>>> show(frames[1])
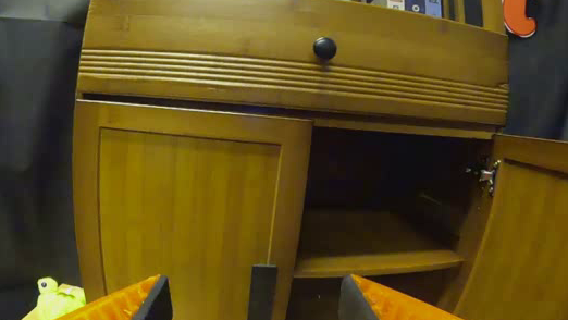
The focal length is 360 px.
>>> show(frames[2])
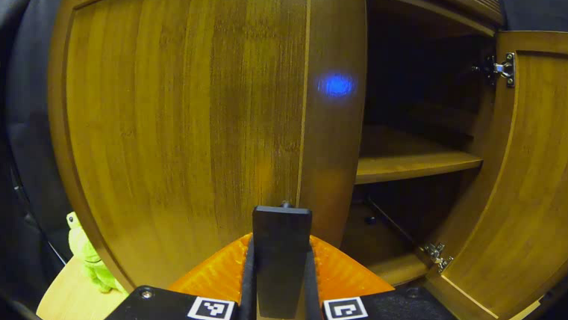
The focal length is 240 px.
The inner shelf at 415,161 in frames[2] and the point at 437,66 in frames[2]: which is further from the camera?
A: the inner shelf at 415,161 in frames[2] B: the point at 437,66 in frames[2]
B
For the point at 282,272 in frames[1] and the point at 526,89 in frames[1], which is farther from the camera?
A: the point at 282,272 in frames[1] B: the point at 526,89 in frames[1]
B
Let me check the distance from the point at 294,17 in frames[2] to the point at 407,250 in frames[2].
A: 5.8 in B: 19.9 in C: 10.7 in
B
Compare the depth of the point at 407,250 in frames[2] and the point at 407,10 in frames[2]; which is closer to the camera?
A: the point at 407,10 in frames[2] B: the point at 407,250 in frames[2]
A
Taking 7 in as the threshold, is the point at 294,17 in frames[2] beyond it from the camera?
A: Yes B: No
B
